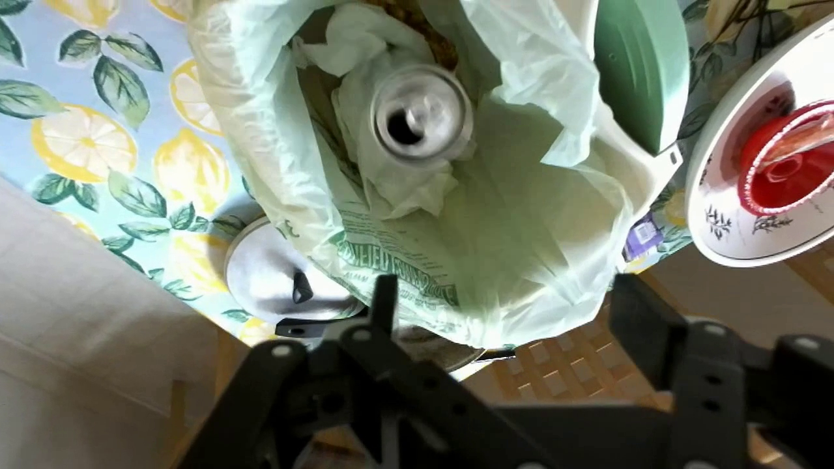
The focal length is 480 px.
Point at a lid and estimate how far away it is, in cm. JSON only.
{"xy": [282, 288], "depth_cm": 51.8}
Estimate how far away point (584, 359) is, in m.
0.863
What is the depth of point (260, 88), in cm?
23.0
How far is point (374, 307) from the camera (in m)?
0.136
